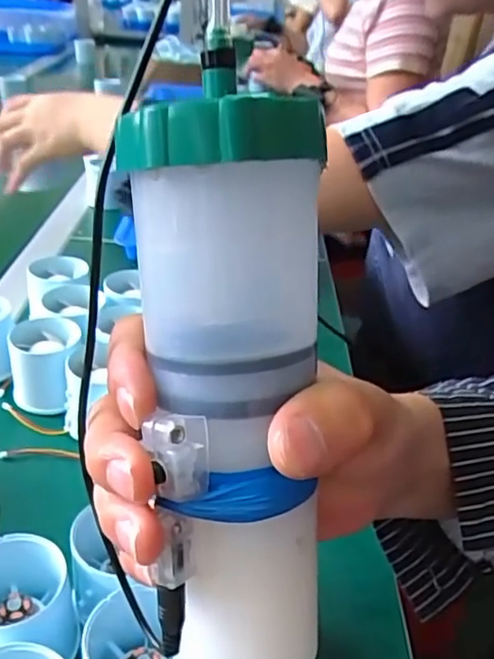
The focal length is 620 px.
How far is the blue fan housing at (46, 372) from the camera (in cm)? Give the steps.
Edges: (44, 317), (44, 416)
Physical span ≈ 7.2 cm
Span in the image = 416 - 317 = 99 px
Distance from the camera = focal length × physical span / span in the image = 620 × 7.2 / 99 = 45.1 cm
